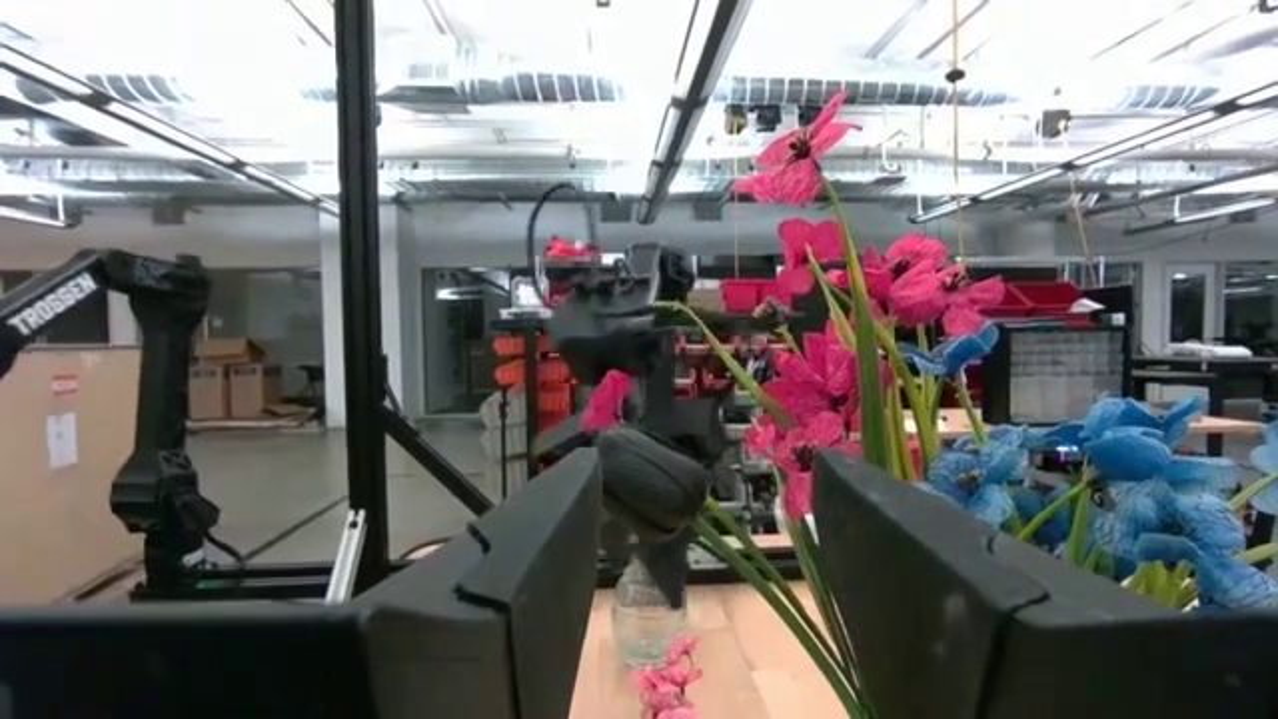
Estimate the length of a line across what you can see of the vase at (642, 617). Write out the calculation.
Real span ~ 6.4 cm
Opposite edges: (615, 600), (674, 638)
Span in the image = sqrt((674 - 615)**2 + (638 - 600)**2) = 70 px
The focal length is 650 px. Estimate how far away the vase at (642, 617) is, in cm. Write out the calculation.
Depth = focal length * real span / span in the image = 650 * 6.4 / 70 = 59.4 cm
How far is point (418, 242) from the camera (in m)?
5.199
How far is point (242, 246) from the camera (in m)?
5.276
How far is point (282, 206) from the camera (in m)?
5.300
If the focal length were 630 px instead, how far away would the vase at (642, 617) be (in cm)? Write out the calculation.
Depth = focal length * real span / span in the image = 630 * 6.4 / 70 = 57.6 cm
